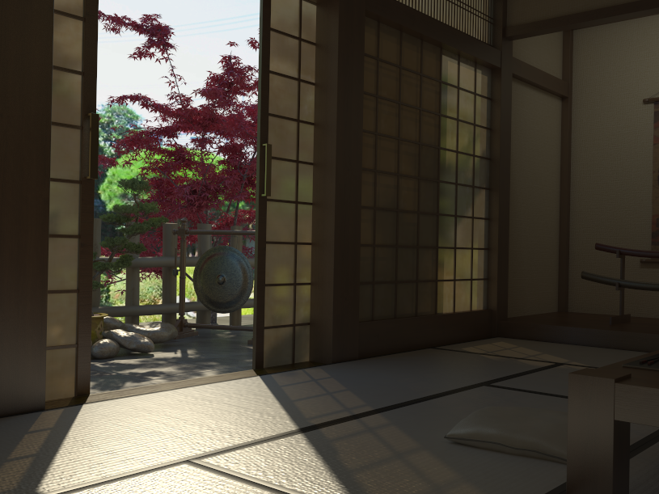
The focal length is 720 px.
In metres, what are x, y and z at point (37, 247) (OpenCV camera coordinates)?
(-1.19, 0.00, 2.98)

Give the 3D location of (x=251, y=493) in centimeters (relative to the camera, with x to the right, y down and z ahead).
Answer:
(-21, 68, 200)

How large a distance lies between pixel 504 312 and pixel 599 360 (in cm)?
140

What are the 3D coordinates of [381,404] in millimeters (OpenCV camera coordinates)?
(230, 700, 3178)

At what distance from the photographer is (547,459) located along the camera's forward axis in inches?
92.4

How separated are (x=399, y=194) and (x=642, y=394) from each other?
128 inches

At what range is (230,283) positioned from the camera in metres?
6.20

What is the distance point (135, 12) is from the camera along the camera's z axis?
1028 centimetres

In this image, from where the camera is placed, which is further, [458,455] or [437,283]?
[437,283]

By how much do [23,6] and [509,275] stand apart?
445 cm

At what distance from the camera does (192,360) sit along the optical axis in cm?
508

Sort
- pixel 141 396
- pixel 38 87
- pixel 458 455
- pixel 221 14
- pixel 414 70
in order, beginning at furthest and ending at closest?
pixel 221 14 > pixel 414 70 > pixel 141 396 > pixel 38 87 > pixel 458 455

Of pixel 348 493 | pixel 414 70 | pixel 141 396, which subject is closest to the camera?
pixel 348 493

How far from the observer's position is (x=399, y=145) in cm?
498

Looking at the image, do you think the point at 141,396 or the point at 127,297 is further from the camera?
the point at 127,297

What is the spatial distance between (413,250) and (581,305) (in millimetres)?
2568

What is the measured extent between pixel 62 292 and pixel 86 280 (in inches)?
4.9

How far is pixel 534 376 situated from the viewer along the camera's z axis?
13.0 ft

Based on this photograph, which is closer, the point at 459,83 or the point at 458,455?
the point at 458,455

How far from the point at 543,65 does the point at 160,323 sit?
13.7ft

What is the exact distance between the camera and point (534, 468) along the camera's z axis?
7.39ft

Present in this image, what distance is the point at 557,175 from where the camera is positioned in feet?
22.6

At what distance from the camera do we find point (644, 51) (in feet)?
21.3
